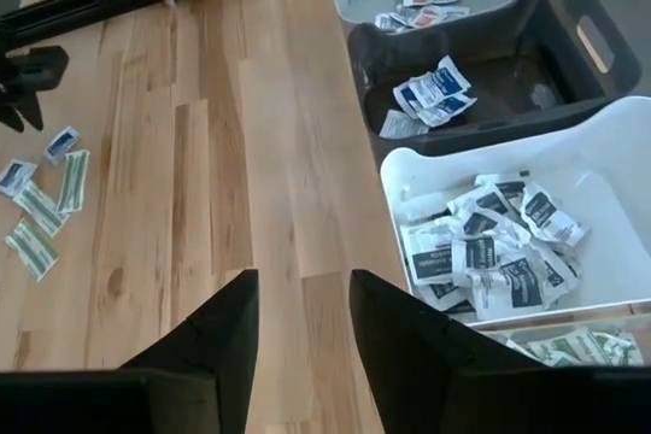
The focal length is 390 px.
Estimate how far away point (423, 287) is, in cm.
30.6
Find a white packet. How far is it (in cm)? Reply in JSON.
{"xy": [556, 228], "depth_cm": 30.2}
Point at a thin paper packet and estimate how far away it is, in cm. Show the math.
Location: (17, 172)
Edge pixels: (1, 192), (26, 161)
Span in the image = √((26 - 1)² + (192 - 161)²) = 40 px
Actual span ≈ 5.1 cm
Distance = focal length × actual span / span in the image = 390 × 5.1 / 40 = 49.7 cm
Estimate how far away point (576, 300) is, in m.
0.283
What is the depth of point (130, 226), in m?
0.437
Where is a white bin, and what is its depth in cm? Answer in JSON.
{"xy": [587, 160], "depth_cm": 32.1}
